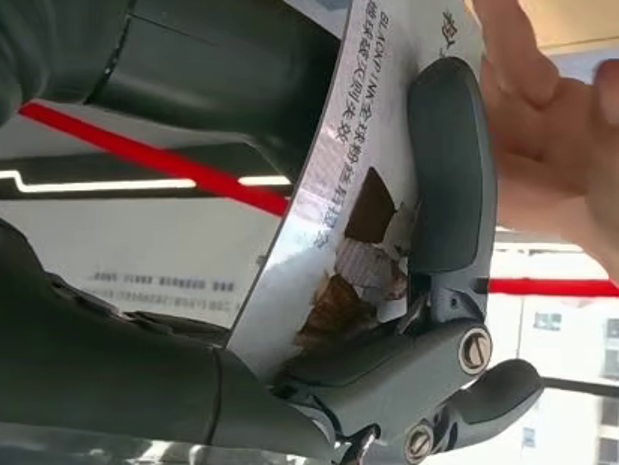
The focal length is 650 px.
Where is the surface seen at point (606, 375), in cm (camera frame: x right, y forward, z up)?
(153.9, 316.3, -75.1)

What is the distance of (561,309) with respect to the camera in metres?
3.372

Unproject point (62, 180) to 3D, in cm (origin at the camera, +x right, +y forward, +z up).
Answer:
(-149.5, 431.9, 32.6)

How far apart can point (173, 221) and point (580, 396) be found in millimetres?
2391

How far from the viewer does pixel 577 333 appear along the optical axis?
10.806 feet

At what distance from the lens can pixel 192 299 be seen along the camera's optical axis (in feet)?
11.605

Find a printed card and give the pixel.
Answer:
(355, 129)

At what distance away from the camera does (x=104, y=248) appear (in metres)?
3.944

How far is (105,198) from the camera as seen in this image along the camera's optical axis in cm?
403.2

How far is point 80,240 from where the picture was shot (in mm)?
4059

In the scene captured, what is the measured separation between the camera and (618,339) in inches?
124.76

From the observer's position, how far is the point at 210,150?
3679mm
